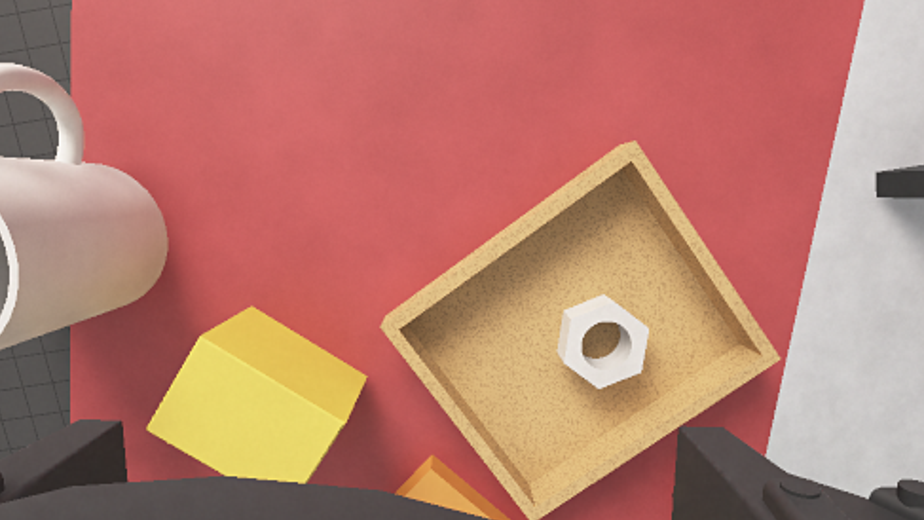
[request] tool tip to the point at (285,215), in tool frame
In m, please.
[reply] 0.078 meters to the left; 0.039 meters up; 0.207 meters forward.
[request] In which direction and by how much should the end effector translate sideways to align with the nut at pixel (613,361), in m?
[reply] 0.089 meters to the right.
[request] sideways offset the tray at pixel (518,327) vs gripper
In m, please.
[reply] 0.042 meters to the right.
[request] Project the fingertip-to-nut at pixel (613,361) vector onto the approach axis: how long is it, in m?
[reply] About 0.194 meters.
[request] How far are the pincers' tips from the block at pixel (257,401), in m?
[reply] About 0.164 meters.
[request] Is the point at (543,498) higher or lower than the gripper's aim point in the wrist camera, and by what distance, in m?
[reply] 0.103 meters down.
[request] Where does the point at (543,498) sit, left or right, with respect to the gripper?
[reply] Right.
